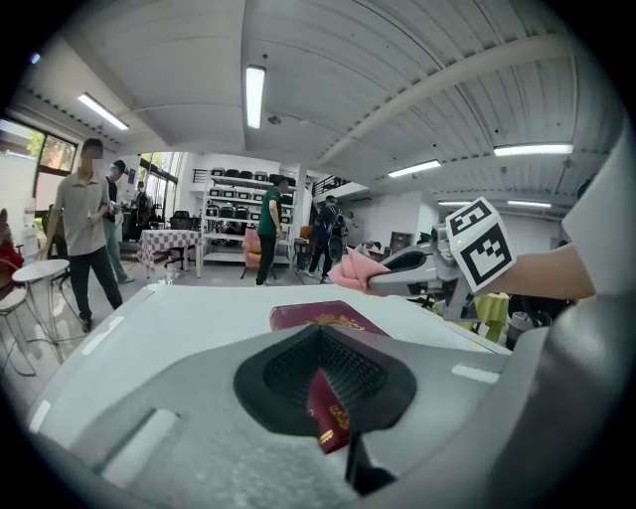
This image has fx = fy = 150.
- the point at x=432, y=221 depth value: 475 centimetres.
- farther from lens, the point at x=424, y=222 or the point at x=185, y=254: The point at x=424, y=222.
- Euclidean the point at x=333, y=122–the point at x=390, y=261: 304 centimetres.
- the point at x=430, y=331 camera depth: 30 centimetres.
